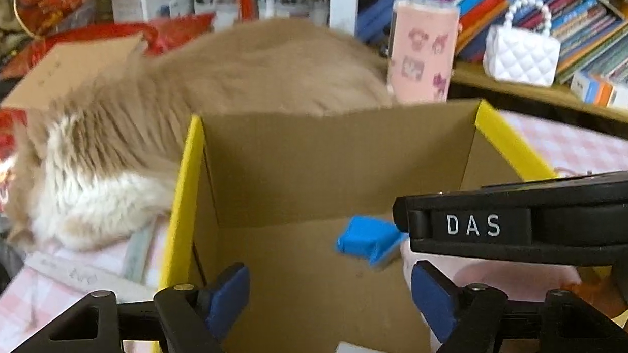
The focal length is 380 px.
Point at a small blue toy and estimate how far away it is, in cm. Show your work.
Pixel: (368, 238)
Edges: (363, 257), (380, 219)
Span in the image = sqrt((380 - 363)**2 + (257 - 219)**2) = 42 px
Physical span ~ 3.4 cm
Distance = focal length * physical span / span in the image = 380 * 3.4 / 42 = 30.8 cm
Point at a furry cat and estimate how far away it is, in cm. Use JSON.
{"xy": [99, 158], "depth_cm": 30.3}
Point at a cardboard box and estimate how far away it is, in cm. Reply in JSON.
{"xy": [269, 190], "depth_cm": 31.3}
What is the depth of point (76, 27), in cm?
63.9
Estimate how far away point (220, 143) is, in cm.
27.8
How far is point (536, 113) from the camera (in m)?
0.571
